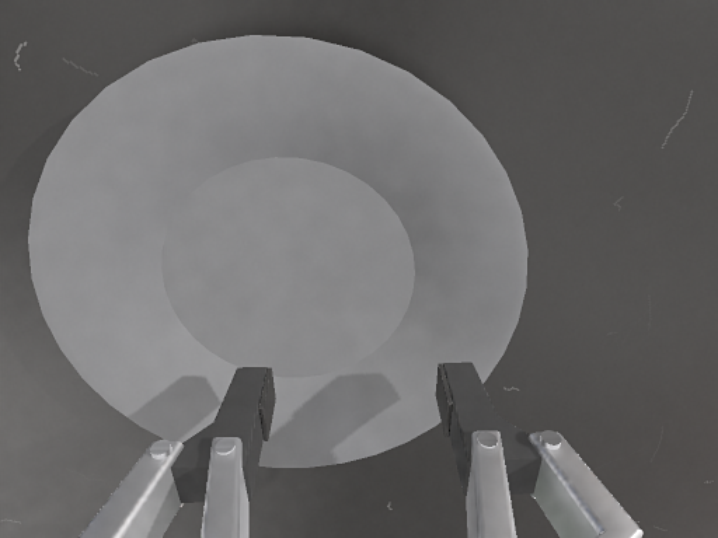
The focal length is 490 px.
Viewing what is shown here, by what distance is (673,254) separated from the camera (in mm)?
162

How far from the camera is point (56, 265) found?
0.448 ft

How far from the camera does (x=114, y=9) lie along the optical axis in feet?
0.40

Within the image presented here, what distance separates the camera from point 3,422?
0.18 m

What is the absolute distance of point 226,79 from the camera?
0.12m

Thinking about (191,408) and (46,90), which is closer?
(46,90)

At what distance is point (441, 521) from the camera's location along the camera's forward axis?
0.727ft

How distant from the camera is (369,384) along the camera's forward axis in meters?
0.17

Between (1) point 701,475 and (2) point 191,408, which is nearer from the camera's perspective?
(2) point 191,408

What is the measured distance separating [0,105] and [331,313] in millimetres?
108

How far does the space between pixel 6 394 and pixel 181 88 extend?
0.14m

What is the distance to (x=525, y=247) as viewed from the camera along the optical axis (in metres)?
0.14

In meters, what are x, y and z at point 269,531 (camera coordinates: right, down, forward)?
(-0.040, 0.117, 0.219)

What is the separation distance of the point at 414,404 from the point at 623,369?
0.08m

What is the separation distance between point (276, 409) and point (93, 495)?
0.318 ft

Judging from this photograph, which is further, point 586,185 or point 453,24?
point 586,185

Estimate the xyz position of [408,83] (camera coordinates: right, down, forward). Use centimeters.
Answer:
(1.2, -4.4, 11.7)

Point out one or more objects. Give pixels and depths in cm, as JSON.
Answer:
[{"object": "plate", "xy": [276, 244], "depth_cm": 14.9}]
